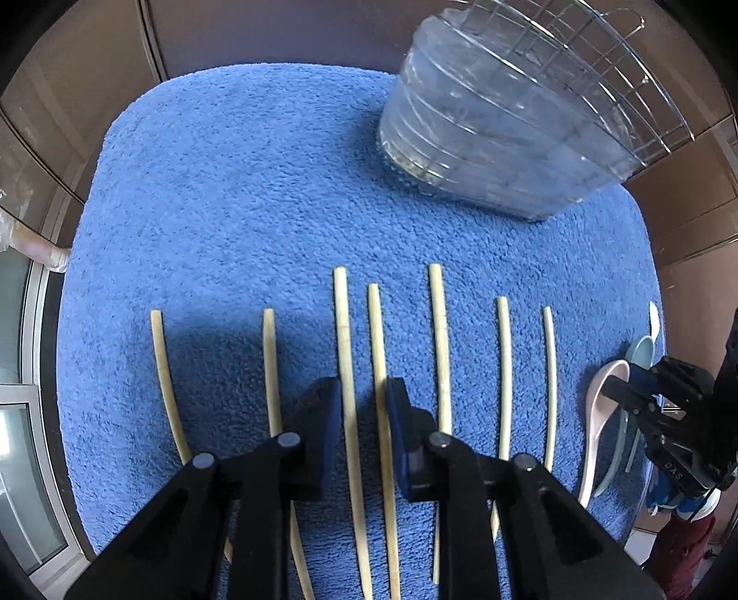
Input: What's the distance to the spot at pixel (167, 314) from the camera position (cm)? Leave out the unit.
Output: 11.4
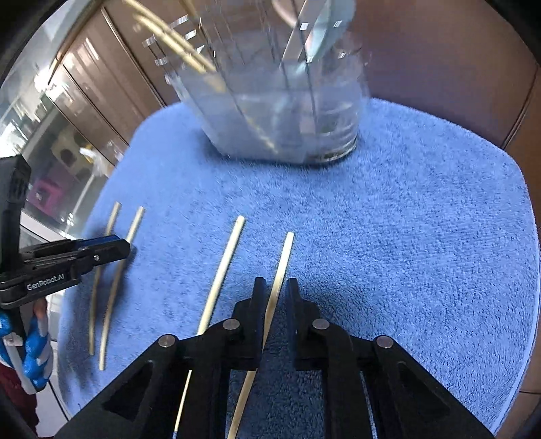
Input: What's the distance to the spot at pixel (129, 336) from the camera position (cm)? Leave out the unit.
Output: 14.1
